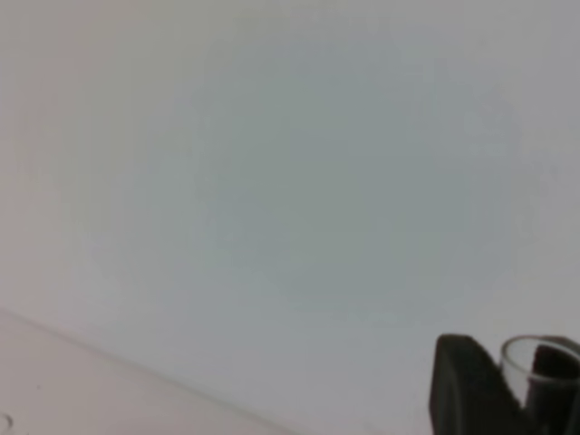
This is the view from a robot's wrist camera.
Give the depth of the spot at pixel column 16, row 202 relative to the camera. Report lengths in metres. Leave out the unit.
0.422
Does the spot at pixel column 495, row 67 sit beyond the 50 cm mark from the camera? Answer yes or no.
No.
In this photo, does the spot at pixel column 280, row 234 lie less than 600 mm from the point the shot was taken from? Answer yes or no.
Yes.
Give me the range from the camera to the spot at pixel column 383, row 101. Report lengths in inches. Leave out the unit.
10.3
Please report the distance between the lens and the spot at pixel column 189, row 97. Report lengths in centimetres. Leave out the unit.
31.6
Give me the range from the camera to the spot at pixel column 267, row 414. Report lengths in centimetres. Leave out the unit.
35.3
